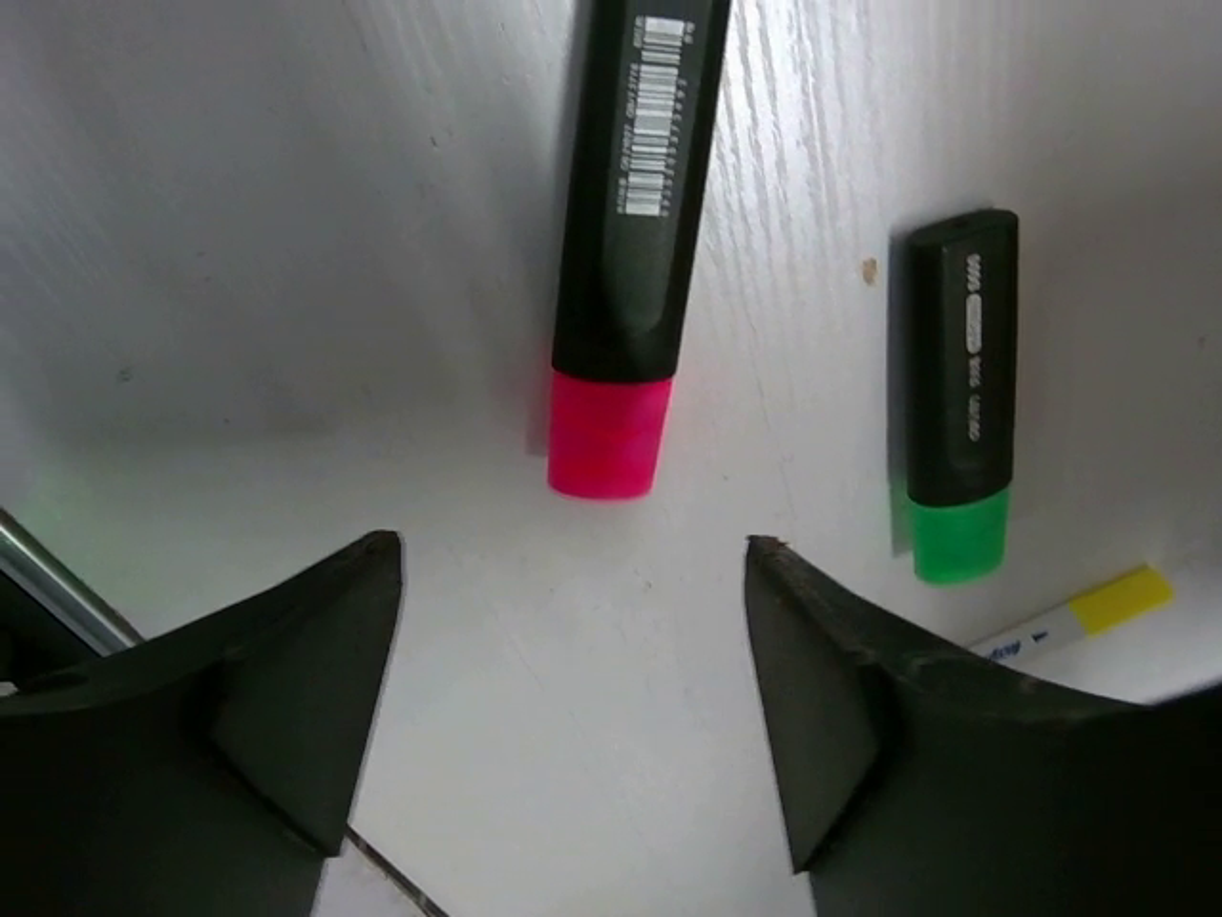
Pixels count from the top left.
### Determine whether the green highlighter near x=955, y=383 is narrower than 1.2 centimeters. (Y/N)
N

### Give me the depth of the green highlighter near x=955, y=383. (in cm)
The depth is 17.6 centimeters.

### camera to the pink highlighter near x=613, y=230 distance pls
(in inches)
Somewhere near 5.6 inches.

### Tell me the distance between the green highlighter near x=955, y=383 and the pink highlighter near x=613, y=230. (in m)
About 0.092 meters, straight-line.

